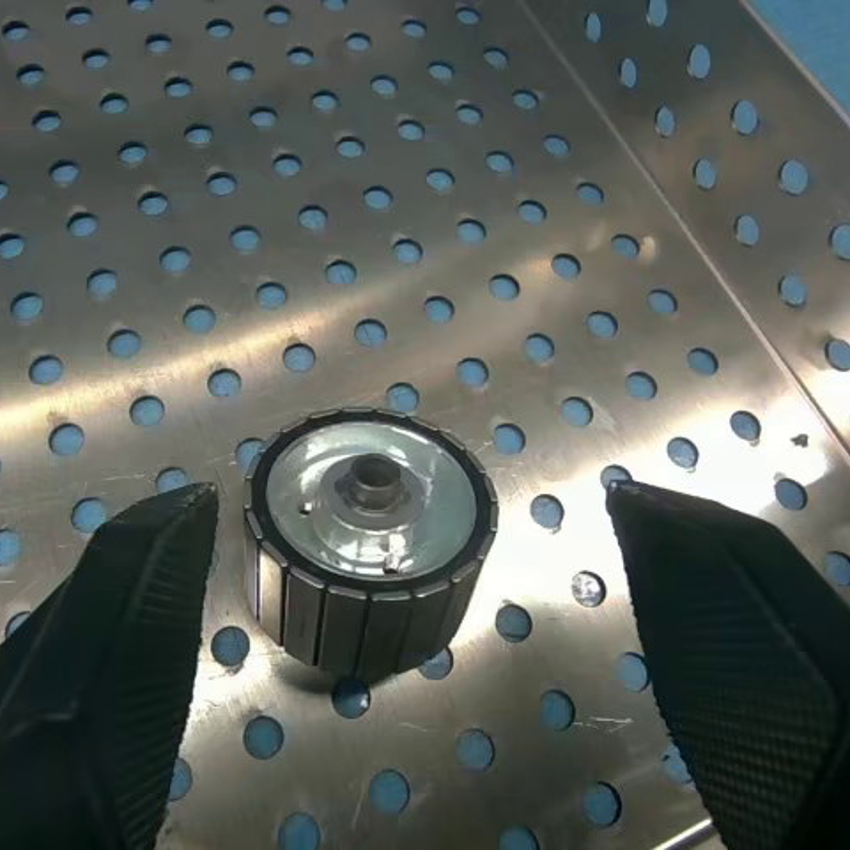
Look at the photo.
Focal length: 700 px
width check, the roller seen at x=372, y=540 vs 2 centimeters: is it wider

yes

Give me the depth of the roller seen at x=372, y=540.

0.111 meters or so.

